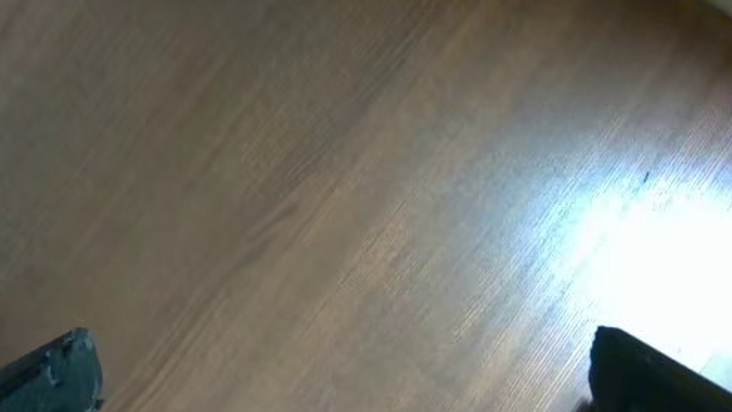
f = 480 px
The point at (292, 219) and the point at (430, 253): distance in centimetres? Close to 12.8 centimetres.
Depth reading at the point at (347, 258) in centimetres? Estimated at 43.8 centimetres.
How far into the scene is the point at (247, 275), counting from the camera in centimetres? That's 43.4 centimetres.
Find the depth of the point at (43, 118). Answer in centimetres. Depth: 42.3 centimetres.
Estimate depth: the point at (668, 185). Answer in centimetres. The point at (668, 185) sits about 45.1 centimetres away.
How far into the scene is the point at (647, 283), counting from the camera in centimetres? 45.1 centimetres.
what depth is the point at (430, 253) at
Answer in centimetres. The point at (430, 253) sits about 44.2 centimetres away.
